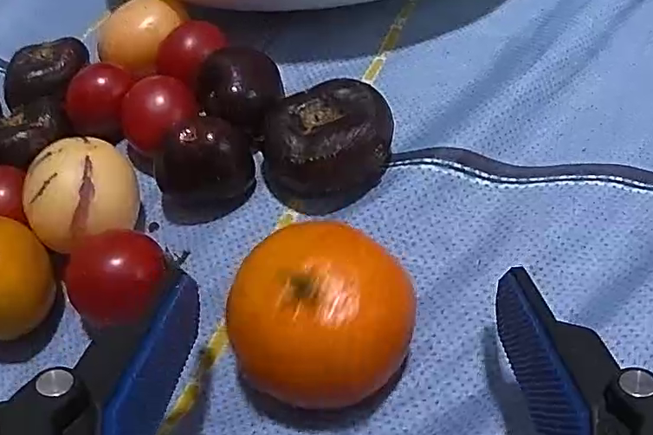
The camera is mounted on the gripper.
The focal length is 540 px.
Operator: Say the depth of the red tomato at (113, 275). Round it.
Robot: Around 13 cm.
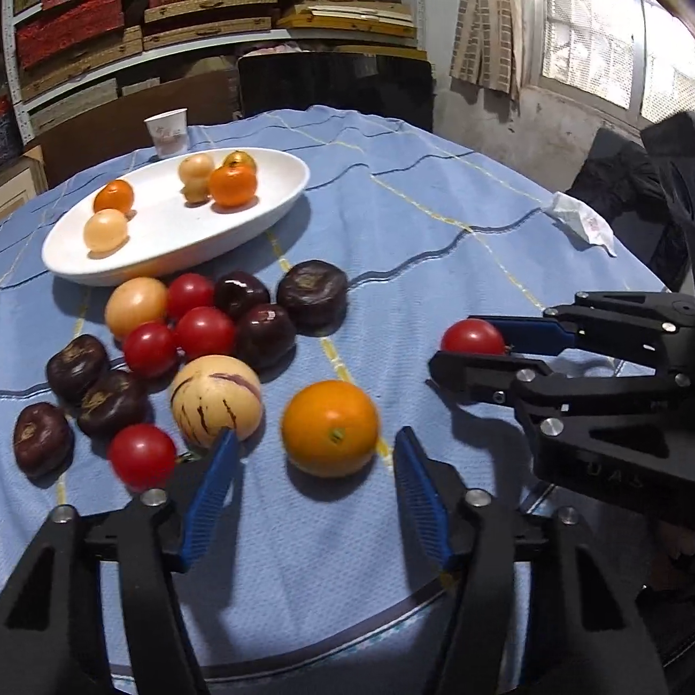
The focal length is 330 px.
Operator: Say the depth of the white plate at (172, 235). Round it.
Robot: Around 25 cm.
